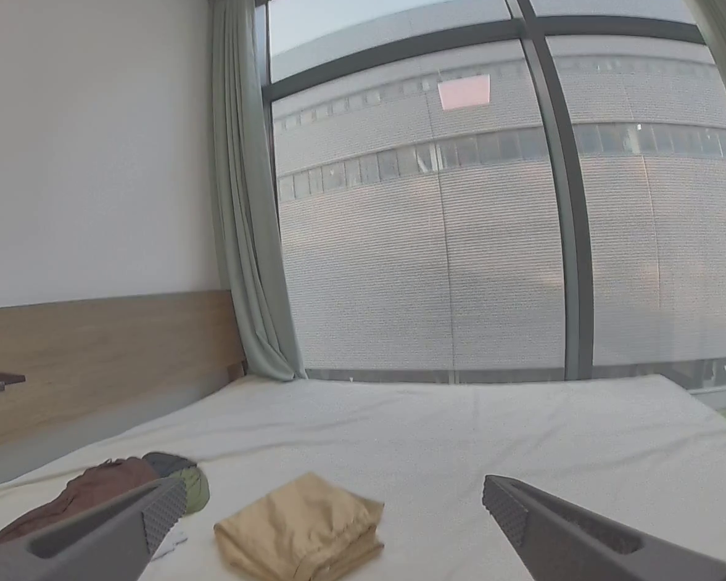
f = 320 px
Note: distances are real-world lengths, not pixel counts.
Q: Length of the straight line joining pixel (x=400, y=167) and pixel (x=130, y=251)?
A: 124.3 centimeters
Q: If I'm looking through this camera, how far away is pixel (x=585, y=261)?
A: 113.9 centimeters
Q: Which of pixel (x=130, y=251) and pixel (x=121, y=361) is the camera farther from?
A: Pixel (x=130, y=251)
Q: How far back from the lens is pixel (x=326, y=350)?
A: 157.3 centimeters
Q: Quick one: depth of pixel (x=400, y=167)?
A: 147.6 centimeters
Q: What's the distance from my viewpoint to pixel (x=537, y=164)?
A: 130.1 centimeters
